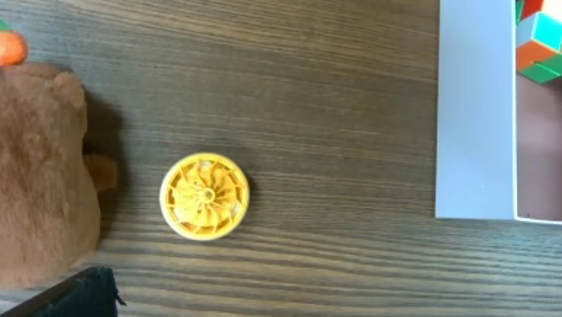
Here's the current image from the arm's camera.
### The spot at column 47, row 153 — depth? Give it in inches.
9.1 inches.

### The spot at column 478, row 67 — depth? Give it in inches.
11.8 inches.

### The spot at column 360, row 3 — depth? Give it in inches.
13.6 inches.

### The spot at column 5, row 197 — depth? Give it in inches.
8.5 inches.

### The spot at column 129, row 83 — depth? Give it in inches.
12.2 inches.

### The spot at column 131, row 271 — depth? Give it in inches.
11.8 inches.

